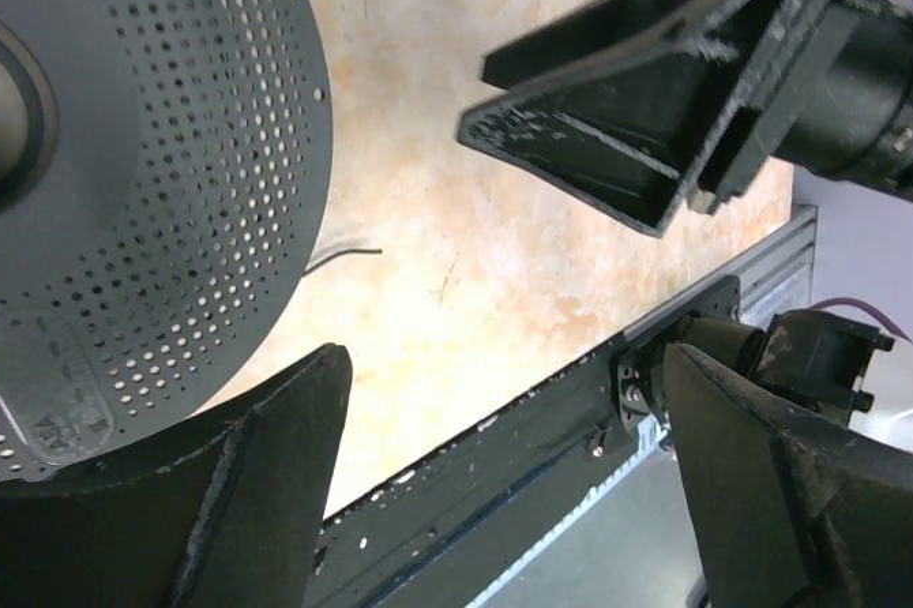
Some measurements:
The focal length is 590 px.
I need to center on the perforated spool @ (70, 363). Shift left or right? left
